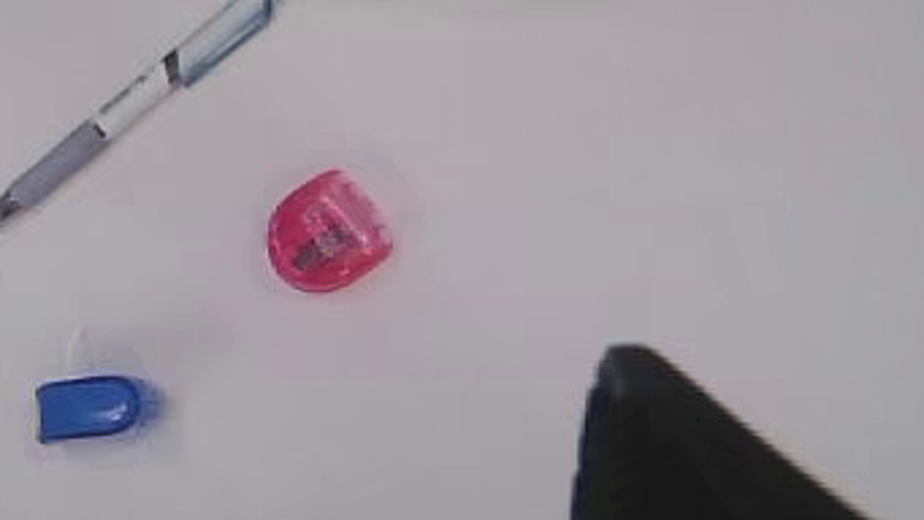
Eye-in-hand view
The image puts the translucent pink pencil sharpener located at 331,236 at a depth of 0.462 metres.
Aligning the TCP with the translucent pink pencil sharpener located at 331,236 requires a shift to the right.
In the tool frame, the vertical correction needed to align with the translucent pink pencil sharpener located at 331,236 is 0.158 metres down.
